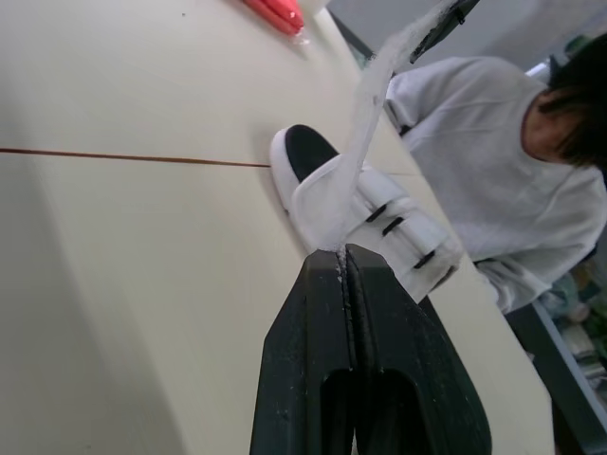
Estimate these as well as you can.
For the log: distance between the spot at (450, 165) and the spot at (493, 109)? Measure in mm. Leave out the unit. 136
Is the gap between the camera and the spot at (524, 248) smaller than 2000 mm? Yes.
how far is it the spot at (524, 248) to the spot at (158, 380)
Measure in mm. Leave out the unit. 823
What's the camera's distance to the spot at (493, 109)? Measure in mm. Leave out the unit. 752
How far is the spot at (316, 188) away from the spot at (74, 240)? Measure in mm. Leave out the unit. 135
